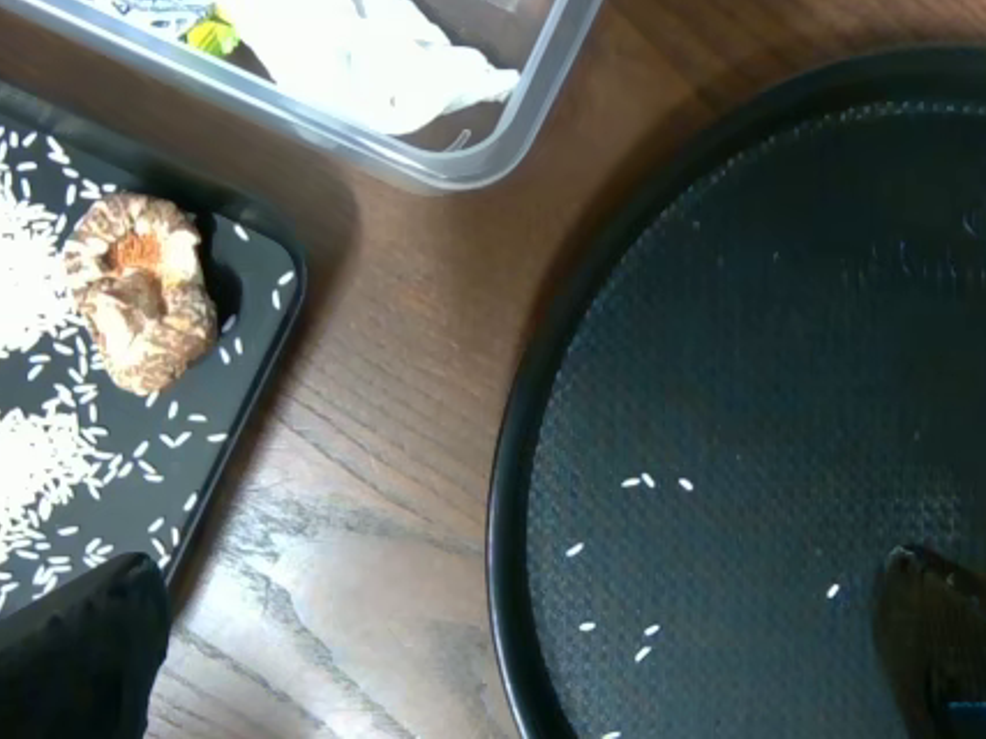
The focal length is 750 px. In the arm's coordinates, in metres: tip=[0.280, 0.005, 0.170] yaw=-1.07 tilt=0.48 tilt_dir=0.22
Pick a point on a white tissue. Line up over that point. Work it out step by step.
White tissue: pixel (356, 54)
Where the gripper would land: (448, 419)
Offset right in the picture ≈ -0.033 m
Offset up in the picture ≈ 0.122 m
Picture right, in the arm's axes = (cos(yaw), sin(yaw)) = (cos(-1.07), sin(-1.07)) = (0.480, -0.877)
Picture up, in the arm's axes = (-sin(yaw), cos(yaw)) = (0.877, 0.480)
Move = offset right × picture right + offset up × picture up = -0.033 × (0.480, -0.877) + 0.122 × (0.877, 0.480) = (0.091, 0.088) m
New position = tip + move = (0.280, 0.005) + (0.091, 0.088) = (0.371, 0.093) m
Distance to move = √(0.091² + 0.088²) = 0.127 m
Lined up already (within 0.02 m)? 0.127 ≥ 0.02, so no
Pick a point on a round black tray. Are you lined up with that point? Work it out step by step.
Round black tray: pixel (790, 349)
Where the gripper would land: (448, 419)
Offset right in the picture ≈ 0.129 m
Offset up in the picture ≈ 0.026 m
Picture right, in the arm's axes = (cos(yaw), sin(yaw)) = (cos(-1.07), sin(-1.07)) = (0.480, -0.877)
Picture up, in the arm's axes = (-sin(yaw), cos(yaw)) = (0.877, 0.480)
Move = offset right × picture right + offset up × picture up = 0.129 × (0.480, -0.877) + 0.026 × (0.877, 0.480) = (0.085, -0.101) m
New position = tip + move = (0.280, 0.005) + (0.085, -0.101) = (0.365, -0.096) m
Distance to move = √(0.085² + (-0.101)²) = 0.132 m
Lined up (within 0.02 m)? 0.132 ≥ 0.02, so no
